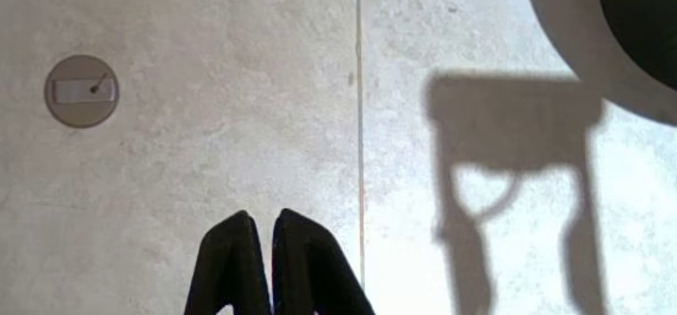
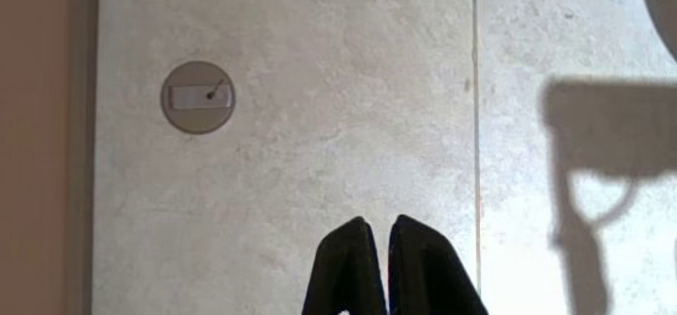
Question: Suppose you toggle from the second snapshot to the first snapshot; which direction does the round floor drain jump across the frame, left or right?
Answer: left

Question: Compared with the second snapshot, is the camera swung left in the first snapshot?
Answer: no

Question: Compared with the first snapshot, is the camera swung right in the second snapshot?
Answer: no

